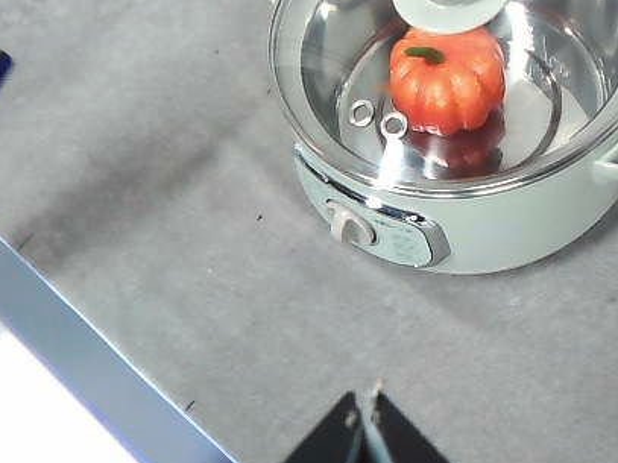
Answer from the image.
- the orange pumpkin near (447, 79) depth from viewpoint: 17.6 in.
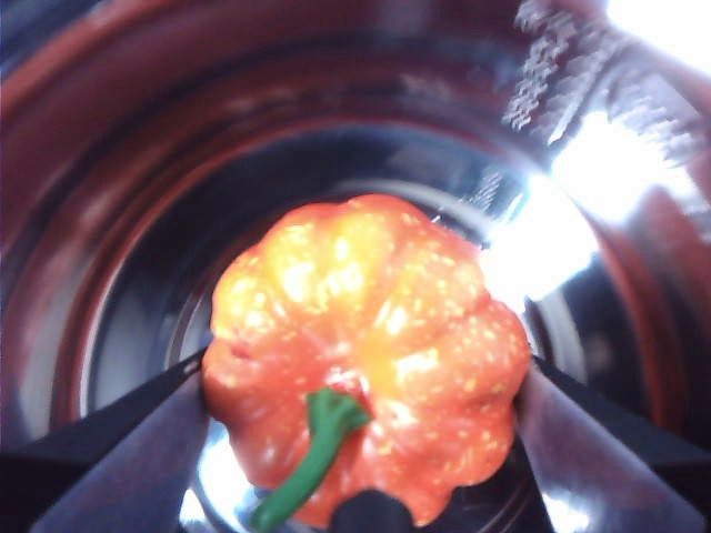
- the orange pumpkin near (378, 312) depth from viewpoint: 4.2 in.
